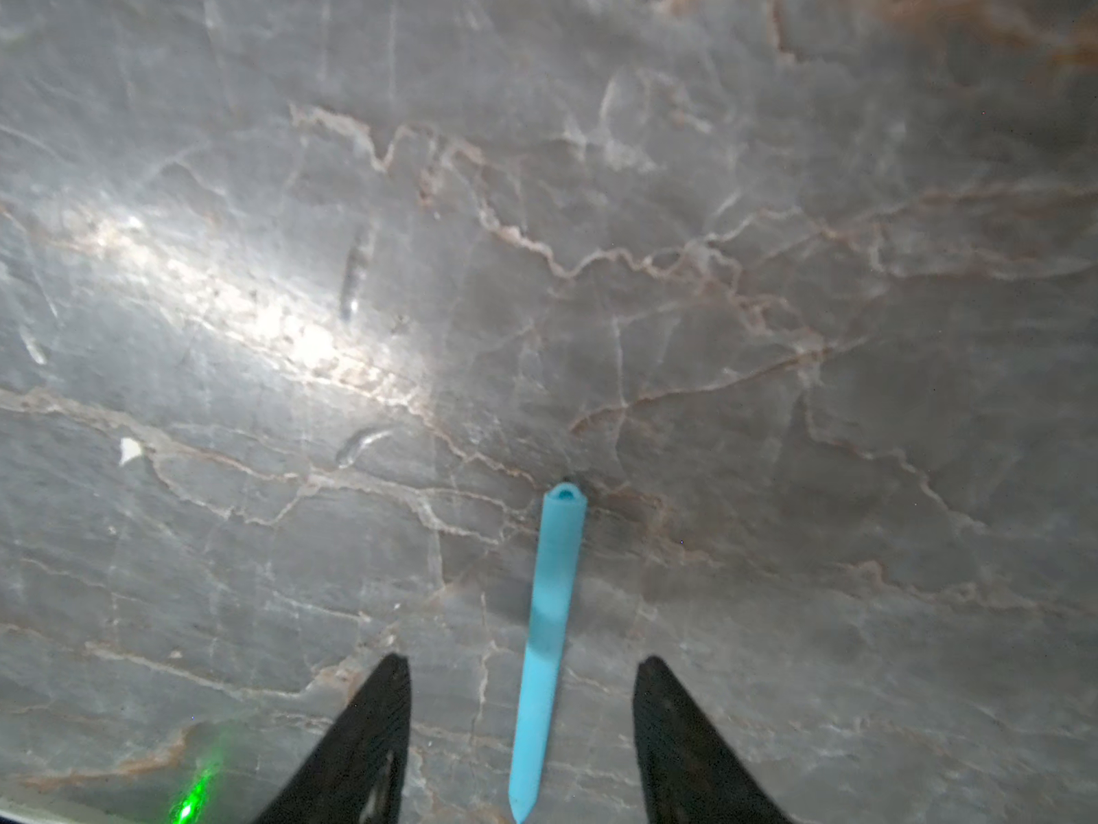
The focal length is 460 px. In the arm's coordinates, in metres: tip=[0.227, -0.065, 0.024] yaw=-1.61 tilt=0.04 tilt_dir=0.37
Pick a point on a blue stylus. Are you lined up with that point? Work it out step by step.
Blue stylus: pixel (563, 502)
Spot straight below the gripper: (538, 610)
Error right in the picture ~ 0.005 m
Error up in the picture ~ 0.029 m
Picture right, in the arm's axes = (cos(yaw), sin(yaw)) = (cos(-1.61), sin(-1.61)) = (-0.039, -0.999)
Picture up, in the arm's axes = (-sin(yaw), cos(yaw)) = (0.999, -0.039)
Move = error right * picture right + error up * picture up = 0.005 * (-0.039, -0.999) + 0.029 * (0.999, -0.039) = (0.029, -0.006) m
Goal = tip + move = (0.227, -0.065) + (0.029, -0.006) = (0.256, -0.071) m
Distance to move = sqrt(0.029**2 + (-0.006)**2) = 0.030 m
Lined up (within 0.02 m)? 0.030 >= 0.02, so no
